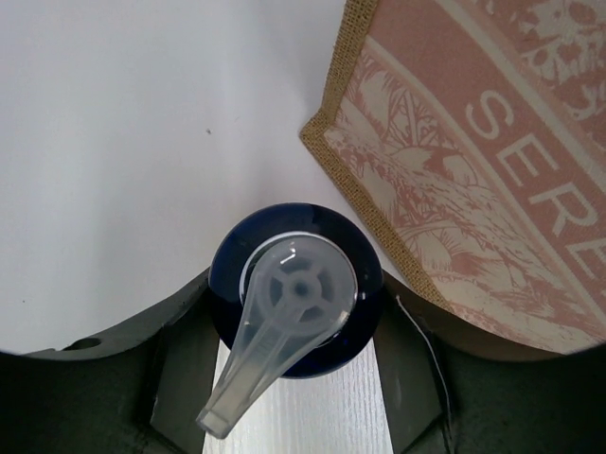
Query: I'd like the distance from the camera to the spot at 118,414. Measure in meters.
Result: 0.063m.
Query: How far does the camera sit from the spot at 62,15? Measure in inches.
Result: 10.5in.
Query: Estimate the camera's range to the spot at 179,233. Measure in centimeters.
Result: 24.6cm.
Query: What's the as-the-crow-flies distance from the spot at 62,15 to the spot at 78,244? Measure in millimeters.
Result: 171mm.
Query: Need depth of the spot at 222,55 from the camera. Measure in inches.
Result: 10.6in.
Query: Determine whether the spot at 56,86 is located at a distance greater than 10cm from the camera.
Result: Yes.
